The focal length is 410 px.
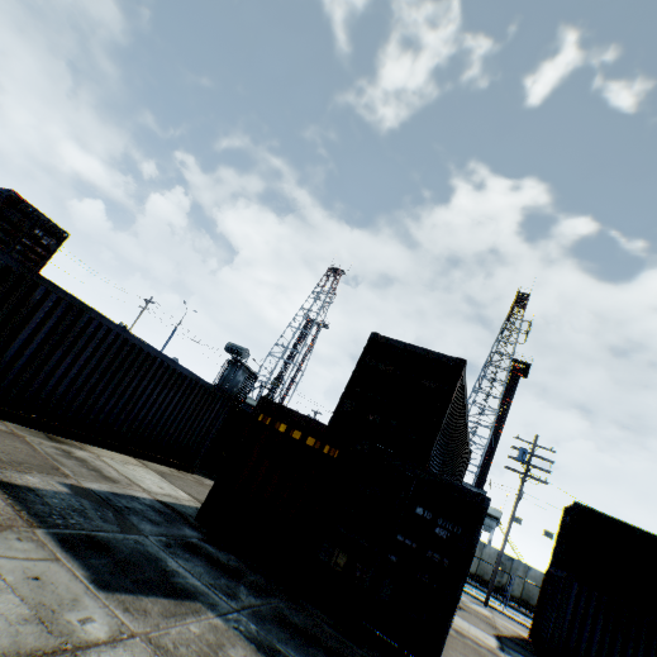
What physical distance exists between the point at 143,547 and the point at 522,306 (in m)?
58.3

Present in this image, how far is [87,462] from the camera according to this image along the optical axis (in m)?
8.71

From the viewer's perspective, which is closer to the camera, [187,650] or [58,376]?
[187,650]

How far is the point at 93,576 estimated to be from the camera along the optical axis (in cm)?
433

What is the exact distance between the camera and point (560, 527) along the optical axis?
19512 mm

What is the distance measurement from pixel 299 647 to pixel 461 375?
668cm

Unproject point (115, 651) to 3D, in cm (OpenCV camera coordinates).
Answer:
(-181, 276, 338)

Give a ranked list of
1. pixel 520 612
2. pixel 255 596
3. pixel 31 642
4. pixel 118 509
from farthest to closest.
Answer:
pixel 520 612 → pixel 118 509 → pixel 255 596 → pixel 31 642

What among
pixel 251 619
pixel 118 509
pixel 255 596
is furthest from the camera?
pixel 118 509

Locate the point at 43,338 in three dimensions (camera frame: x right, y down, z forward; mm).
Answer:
(-6349, 251, 8821)

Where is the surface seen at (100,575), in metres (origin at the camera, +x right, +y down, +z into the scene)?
(-2.55, 2.77, 4.44)

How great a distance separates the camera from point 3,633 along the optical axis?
2924 millimetres

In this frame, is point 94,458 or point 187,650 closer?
point 187,650

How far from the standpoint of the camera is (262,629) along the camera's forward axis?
5.23m

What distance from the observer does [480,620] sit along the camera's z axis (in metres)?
15.7

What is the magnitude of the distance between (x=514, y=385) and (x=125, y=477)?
176 feet

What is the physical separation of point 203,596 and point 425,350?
740 centimetres

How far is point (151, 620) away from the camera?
13.4 ft

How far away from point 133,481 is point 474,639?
10.4 m

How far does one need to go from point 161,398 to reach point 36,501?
22.6ft

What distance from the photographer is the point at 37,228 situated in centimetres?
1596

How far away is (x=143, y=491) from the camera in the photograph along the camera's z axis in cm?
875

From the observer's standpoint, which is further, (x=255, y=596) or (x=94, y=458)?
(x=94, y=458)
